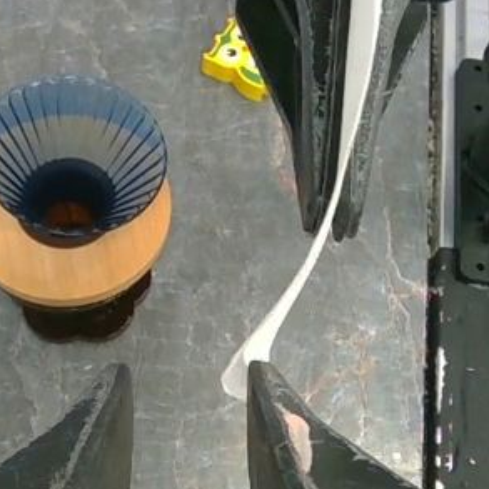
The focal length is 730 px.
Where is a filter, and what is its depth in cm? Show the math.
Location: (69, 146)
Endpoints: (12, 213), (130, 95)
Span in the image = sqrt((130 - 12)^2 + (213 - 95)^2) = 167 px
True span: about 9.2 cm
Distance = focal length * true span / span in the image = 730 * 9.2 / 167 = 40.2 cm
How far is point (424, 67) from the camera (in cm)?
59.1
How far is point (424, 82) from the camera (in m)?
0.585
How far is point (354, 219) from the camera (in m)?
0.160
